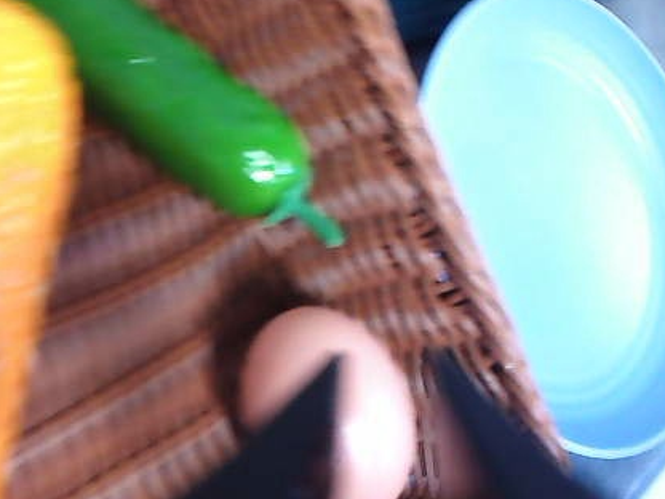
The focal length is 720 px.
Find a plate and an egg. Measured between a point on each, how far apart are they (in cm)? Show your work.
Plate: pixel (566, 144), depth ≈ 34.4 cm
Egg: pixel (374, 416), depth ≈ 19.2 cm
Offset in the image plane ≈ 11.9 cm
Depth offset = 34.4 − 19.2 = 15.2 cm
Total distance = √(offset in the image plane² + depth offset²) = √(11.9² + 15.2²) = 19.3 cm
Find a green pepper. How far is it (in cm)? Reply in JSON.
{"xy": [208, 128], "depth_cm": 19.0}
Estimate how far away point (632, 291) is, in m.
0.352
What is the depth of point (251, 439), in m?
0.093
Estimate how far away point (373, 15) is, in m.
0.207
